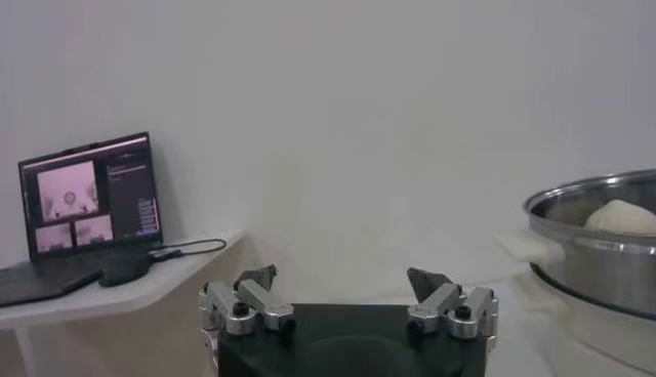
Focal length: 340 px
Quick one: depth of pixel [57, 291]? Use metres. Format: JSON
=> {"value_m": 0.50}
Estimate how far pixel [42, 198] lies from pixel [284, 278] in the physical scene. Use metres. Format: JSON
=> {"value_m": 0.60}
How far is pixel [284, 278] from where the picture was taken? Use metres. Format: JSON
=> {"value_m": 0.78}
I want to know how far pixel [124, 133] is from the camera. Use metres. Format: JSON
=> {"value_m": 0.79}
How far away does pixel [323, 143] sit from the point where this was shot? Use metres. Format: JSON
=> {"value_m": 0.74}
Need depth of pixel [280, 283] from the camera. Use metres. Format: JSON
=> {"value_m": 0.78}
